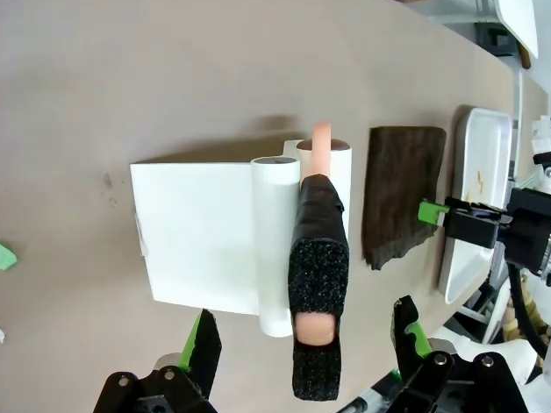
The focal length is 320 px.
So how much further back is the point at 466,50 than the point at 172,172, then?
9.4 in

Distance of the point at 118,96 from the lens?
7.0 in

Tell me the distance from the viewpoint to the roller handle at 317,259.
4.0 in

Estimate how far from the lens the point at 432,158 is.
15.7 in

From this vantage point, how far off is the point at 67,128?
6.5 in

Find the distance between the point at 207,109 and the camera.
8.5 in

Estimate how far the point at 207,109 lies from the roller handle at 317,259 in the physical scene.
6.1 in

